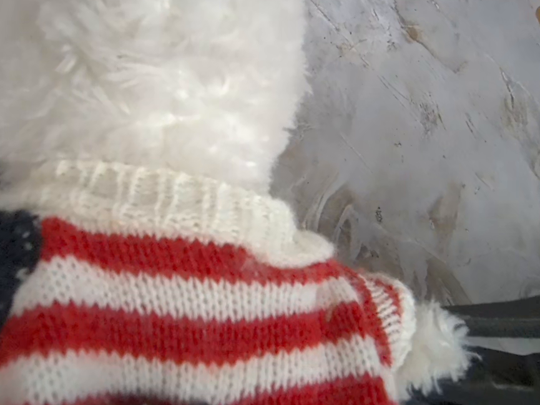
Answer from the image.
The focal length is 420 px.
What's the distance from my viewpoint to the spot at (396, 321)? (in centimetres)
The camera is 13.2 centimetres from the spot at (396, 321).

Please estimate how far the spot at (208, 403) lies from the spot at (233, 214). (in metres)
They're about 0.039 metres apart.

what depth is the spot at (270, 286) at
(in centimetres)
Looks like 10.5 centimetres.

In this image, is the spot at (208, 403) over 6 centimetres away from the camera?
Yep.

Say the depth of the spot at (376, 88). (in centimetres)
Around 31.4 centimetres.

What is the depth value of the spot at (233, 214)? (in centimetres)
The depth is 10.2 centimetres.

